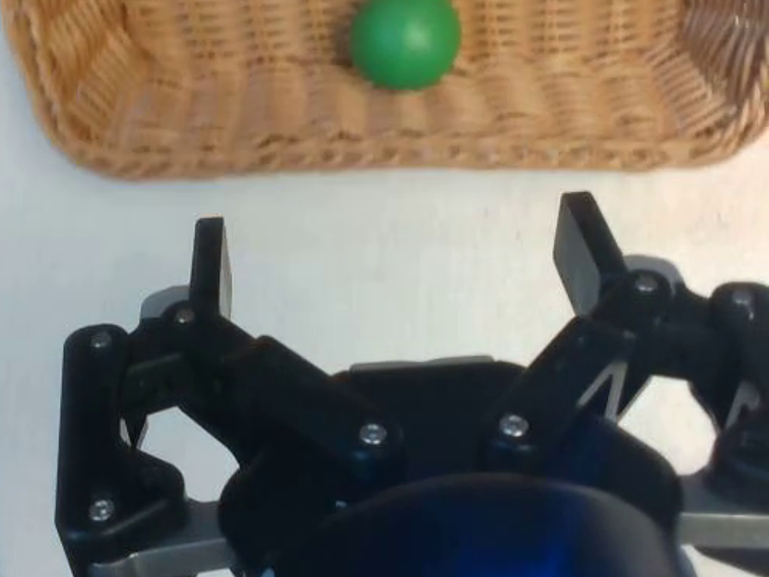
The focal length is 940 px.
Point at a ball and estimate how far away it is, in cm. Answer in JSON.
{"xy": [404, 33], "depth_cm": 36.3}
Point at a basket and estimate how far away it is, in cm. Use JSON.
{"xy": [104, 115], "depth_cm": 40.1}
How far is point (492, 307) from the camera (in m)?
0.48
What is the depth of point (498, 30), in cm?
40.0
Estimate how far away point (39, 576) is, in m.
0.62
